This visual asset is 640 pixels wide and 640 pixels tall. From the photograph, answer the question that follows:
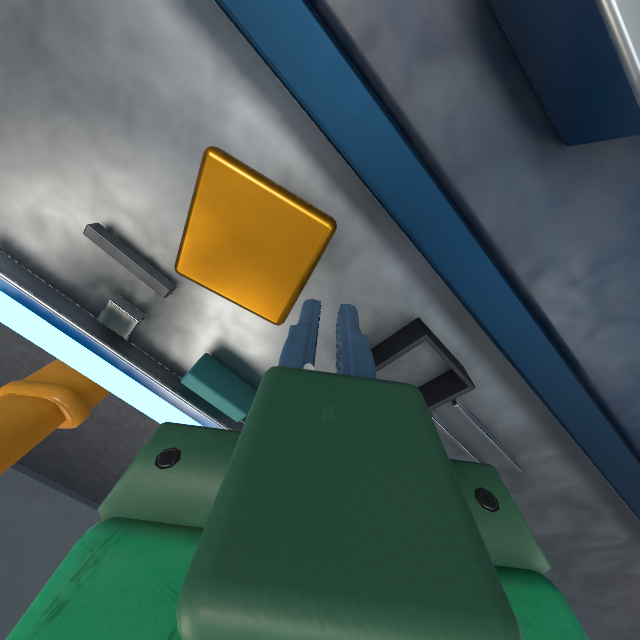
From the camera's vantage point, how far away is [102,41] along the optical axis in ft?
0.585

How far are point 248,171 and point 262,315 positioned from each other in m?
0.094

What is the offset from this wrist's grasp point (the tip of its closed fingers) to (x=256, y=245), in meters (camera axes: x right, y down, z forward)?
(-0.048, -0.045, 0.000)

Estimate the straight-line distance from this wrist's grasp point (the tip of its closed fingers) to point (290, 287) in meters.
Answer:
0.034

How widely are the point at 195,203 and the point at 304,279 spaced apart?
8.3 centimetres

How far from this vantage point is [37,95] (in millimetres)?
198

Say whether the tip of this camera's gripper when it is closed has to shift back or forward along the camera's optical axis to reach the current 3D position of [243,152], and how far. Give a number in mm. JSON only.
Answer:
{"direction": "forward", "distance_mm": 32}

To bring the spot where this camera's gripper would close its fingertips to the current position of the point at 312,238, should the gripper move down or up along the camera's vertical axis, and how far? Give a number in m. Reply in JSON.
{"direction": "up", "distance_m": 0.047}

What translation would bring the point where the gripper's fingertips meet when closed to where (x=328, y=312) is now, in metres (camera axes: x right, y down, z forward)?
(0.003, -0.003, 0.090)

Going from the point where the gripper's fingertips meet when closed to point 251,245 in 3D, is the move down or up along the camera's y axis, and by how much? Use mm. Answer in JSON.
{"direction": "up", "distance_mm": 45}

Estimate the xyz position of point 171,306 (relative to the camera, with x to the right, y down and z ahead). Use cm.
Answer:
(-16.0, -1.5, 27.6)

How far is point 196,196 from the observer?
15.8 centimetres

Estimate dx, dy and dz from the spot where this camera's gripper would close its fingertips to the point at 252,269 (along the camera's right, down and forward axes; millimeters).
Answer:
(-52, -30, 8)

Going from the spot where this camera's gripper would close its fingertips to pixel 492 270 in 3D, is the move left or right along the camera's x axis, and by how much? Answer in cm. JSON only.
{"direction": "right", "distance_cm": 10.3}

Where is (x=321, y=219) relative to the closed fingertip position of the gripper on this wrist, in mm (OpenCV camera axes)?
(-5, -57, -12)

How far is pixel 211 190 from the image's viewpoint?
155 mm

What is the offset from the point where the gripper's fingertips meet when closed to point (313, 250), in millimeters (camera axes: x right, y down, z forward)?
(-10, -41, -3)

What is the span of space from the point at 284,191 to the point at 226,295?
83 mm

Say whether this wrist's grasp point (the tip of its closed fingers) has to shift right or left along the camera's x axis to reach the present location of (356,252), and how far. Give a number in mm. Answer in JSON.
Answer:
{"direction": "right", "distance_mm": 27}

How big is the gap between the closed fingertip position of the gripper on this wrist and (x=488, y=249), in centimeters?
11.7
